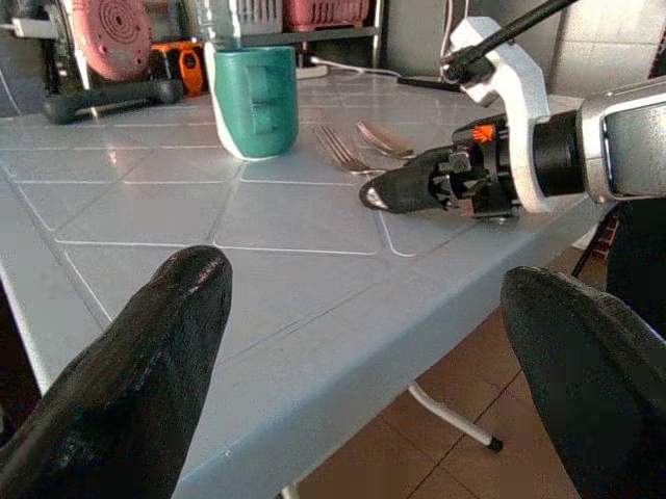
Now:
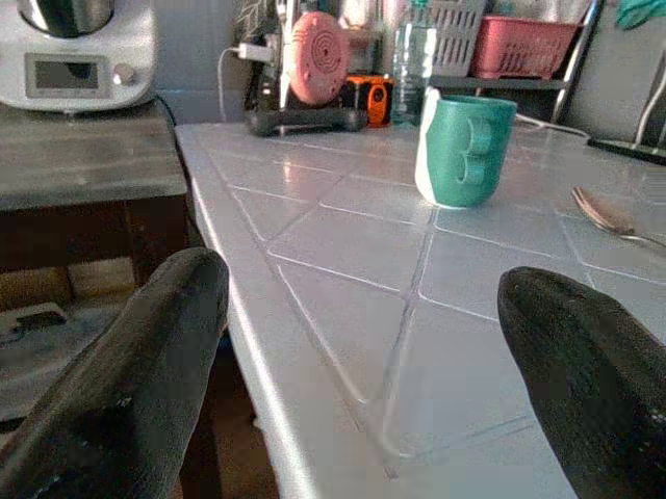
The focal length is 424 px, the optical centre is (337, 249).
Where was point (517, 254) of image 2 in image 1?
[310, 189]
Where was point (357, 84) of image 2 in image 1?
[164, 52]
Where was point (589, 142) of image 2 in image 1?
[399, 81]
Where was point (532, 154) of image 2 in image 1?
[348, 98]
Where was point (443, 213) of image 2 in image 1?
[252, 166]
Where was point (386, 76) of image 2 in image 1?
[194, 40]
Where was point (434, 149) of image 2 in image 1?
[225, 103]
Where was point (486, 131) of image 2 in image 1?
[261, 77]
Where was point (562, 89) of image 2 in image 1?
[375, 35]
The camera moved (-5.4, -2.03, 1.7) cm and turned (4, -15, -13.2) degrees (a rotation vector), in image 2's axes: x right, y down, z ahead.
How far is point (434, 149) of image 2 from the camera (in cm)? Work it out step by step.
In image 1: (225, 103)
Lens distortion: small
Corrected for the turn = (225, 103) rotated by (-4, 15, 13.2) degrees = (370, 130)
Parallax in x = 370 - 434 = -64 px
Pixels from centre = 370 - 337 = 33 px
Depth = (focal length × move right - pixels from centre × move ahead) / parallax = (424 × (-5.4) - 33 × 1.7) / (-64) = (-2289.6 - 56.1) / (-64) = -2345.7 / (-64) = 36.7 cm
